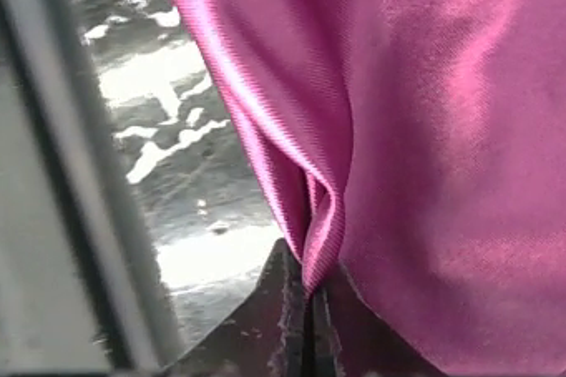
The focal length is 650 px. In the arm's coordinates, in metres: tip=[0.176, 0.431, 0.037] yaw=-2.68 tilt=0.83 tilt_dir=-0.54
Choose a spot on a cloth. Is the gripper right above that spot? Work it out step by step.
Cloth: pixel (512, 15)
Where the gripper would land: (353, 234)
Error right in the image: about 0.041 m
Error up in the image: about 0.053 m
Image right, in the arm's axes = (cos(yaw), sin(yaw)) = (cos(-2.68), sin(-2.68)) = (-0.895, -0.445)
Image up, in the arm's axes = (-sin(yaw), cos(yaw)) = (0.445, -0.895)
Move = error right * image right + error up * image up = 0.041 * (-0.895, -0.445) + 0.053 * (0.445, -0.895) = (-0.013, -0.066) m
Goal = tip + move = (0.176, 0.431) + (-0.013, -0.066) = (0.163, 0.365) m
Distance to move = sqrt((-0.013)^2 + (-0.066)^2) = 0.067 m
Lined up (within 0.02 m)? 0.067 >= 0.02, so no
